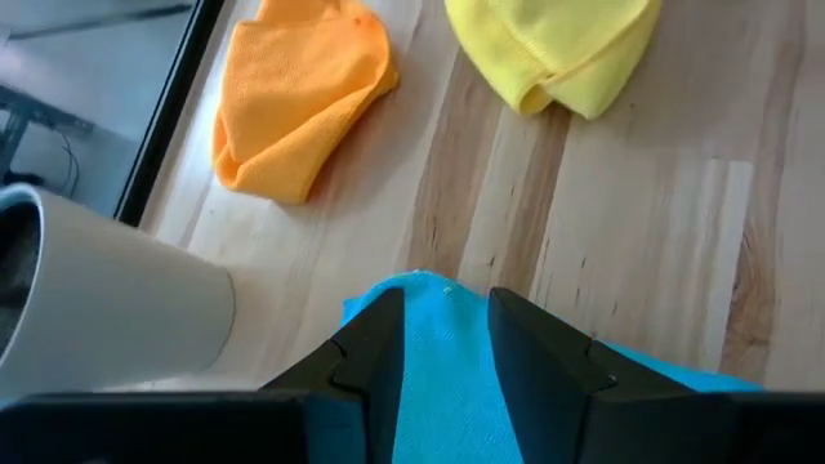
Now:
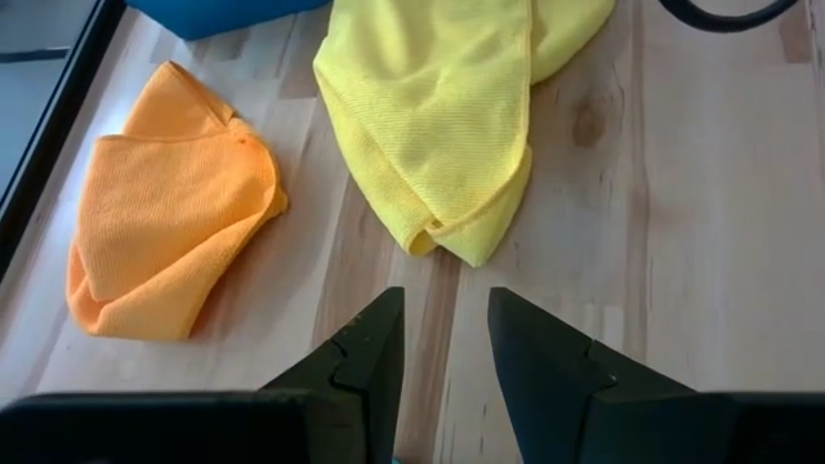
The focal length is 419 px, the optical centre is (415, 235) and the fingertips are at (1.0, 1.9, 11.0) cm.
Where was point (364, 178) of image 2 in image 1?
[475, 46]
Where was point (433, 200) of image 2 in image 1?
[548, 53]
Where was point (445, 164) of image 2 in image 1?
[561, 18]
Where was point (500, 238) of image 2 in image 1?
[619, 88]
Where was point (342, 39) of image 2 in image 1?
out of view
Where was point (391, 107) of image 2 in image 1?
out of view
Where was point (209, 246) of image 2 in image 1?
[328, 113]
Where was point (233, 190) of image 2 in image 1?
[350, 65]
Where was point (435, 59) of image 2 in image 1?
out of view
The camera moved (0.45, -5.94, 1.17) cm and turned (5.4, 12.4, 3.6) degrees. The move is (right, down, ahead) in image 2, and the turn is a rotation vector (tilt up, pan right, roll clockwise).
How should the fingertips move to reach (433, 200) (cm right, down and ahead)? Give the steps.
Match in image 1: (548, 53)
Lens distortion: small
Without the rotation = (548, 53) rotated by (-5.4, -12.4, -3.6) degrees = (441, 100)
Parallax in y = 100 - 200 = -100 px
Pixels from centre = 100 - 235 = -135 px
Depth = (focal length · move down - pixels from centre · move ahead) / parallax = (419 · (-5.94) - (-135) · 1.17) / (-100) = (-2488.86 - (-157.95)) / (-100) = -2330.91 / (-100) = 23.3 cm
Right of the camera = (x - centre x) · depth / focal length = (433 - 415) · 23.3 / 419 = 1.0 cm
Down from the camera = (y - centre y) · depth / focal length = (200 - 235) · 23.3 / 419 = -1.9 cm
Offset = (right, down, depth) - fingertips = (1.0, -1.9, 23.3) - (1.0, 1.9, 11.0) = (0.0, -3.8, 12.3) cm
Would closing now pinch that exact spot? no
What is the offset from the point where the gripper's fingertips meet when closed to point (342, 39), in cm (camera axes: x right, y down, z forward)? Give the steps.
Match in image 1: out of view, so can't triangulate
Depth ≈ 26.3 cm
Right of the camera = (x - centre x) · depth / focal length = (342 - 415) · 26.3 / 419 = -4.6 cm
Down from the camera = (y - centre y) · depth / focal length = (39 - 235) · 26.3 / 419 = -12.3 cm
Offset = (right, down, depth) - fingertips = (-4.6, -12.3, 26.3) - (1.0, 1.9, 11.0) = (-5.6, -14.2, 15.3) cm
Would closing now pinch that exact spot? no
